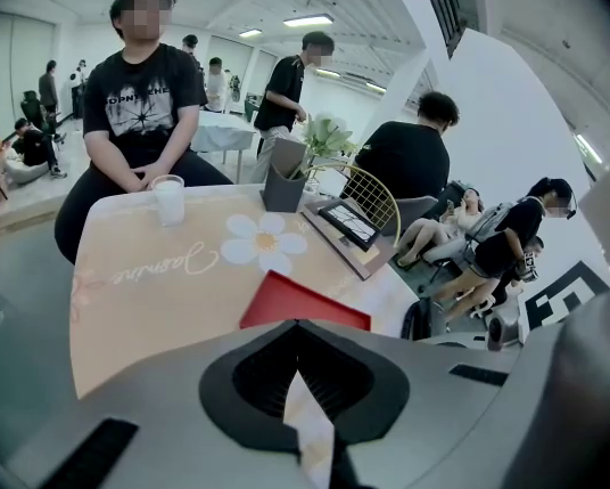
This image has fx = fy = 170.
Can you tell how far pixel 248,119 is from the camera?
Answer: 3.56 m.
Find the depth of pixel 357,120.
Answer: 3.85 m.
From where this photo was taken, how far away is pixel 321,223?
Answer: 0.41 m.
What's the distance between pixel 248,119 and pixel 357,120?
Answer: 2.84 m.
Which is at less depth: pixel 402,146 or pixel 341,106?
Answer: Pixel 402,146.
I want to know how far pixel 332,82 is from the camera.
Answer: 3.77 m.
